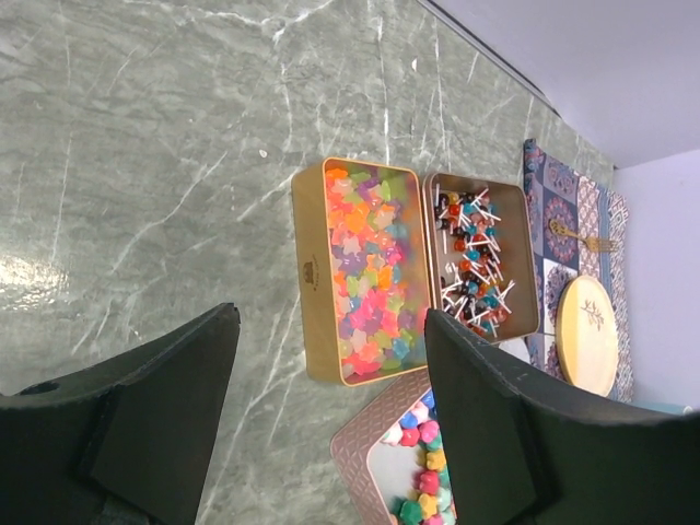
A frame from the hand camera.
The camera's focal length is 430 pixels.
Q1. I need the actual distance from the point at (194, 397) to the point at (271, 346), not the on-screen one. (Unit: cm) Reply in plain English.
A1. Looks like 25.3 cm.

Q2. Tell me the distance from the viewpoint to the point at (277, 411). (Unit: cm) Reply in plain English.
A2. That's 35.5 cm.

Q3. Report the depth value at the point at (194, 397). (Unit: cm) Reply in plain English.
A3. Roughly 10.8 cm from the viewpoint.

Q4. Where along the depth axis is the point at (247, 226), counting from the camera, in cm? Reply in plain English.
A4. Close to 35.6 cm.

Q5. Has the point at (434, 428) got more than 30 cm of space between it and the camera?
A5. Yep.

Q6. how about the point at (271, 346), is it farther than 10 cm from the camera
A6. Yep.

